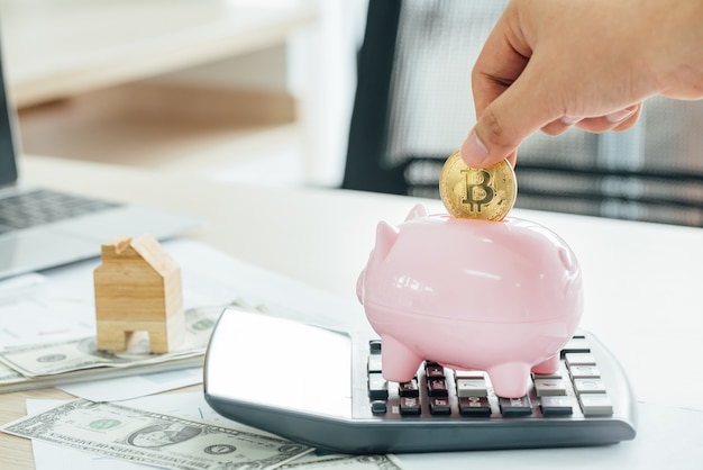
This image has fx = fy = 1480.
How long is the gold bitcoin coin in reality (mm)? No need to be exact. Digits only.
39

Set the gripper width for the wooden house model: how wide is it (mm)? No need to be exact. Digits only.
48

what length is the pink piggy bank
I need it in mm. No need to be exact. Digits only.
110

